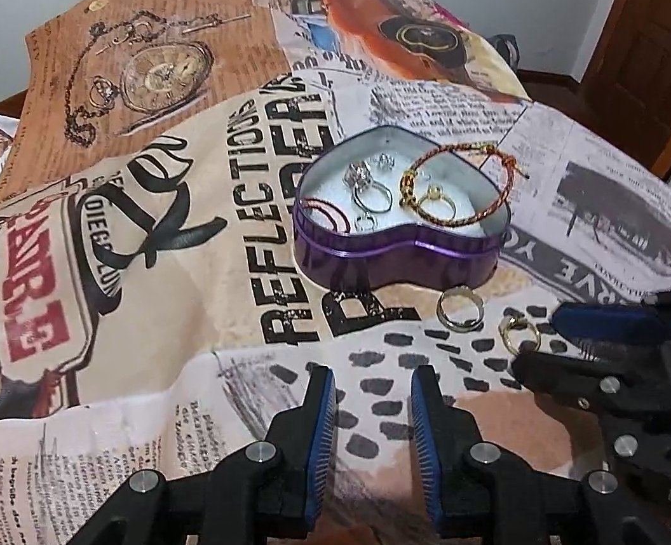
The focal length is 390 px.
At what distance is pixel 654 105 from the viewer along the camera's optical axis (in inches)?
49.29

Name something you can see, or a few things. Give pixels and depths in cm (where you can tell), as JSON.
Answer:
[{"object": "purple heart-shaped tin", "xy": [393, 251], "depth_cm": 16.1}, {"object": "newspaper-print cloth", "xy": [152, 316], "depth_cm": 16.2}, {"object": "gold ring", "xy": [518, 333]}, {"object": "gold braided bracelet", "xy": [463, 188]}, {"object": "two-tone band", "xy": [460, 309]}]

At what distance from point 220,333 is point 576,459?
5.64 inches

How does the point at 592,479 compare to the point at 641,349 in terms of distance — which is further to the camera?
the point at 641,349

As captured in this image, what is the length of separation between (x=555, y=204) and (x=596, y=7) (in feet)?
6.997

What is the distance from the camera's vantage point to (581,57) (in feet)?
5.234

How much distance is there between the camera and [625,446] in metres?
0.078

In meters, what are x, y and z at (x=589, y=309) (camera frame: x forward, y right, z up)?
(0.143, 0.109, -0.016)

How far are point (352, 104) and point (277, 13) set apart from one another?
0.359m

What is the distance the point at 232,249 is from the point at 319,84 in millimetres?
257

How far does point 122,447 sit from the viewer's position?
12.7 centimetres

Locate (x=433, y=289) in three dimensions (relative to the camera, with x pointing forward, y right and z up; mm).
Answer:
(178, 45, -8)

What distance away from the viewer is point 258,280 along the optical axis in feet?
0.551

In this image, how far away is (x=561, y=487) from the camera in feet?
0.209

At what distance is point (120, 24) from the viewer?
0.414 metres

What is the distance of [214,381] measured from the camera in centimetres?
13.2

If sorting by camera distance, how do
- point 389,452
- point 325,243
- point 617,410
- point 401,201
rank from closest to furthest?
point 617,410
point 389,452
point 325,243
point 401,201
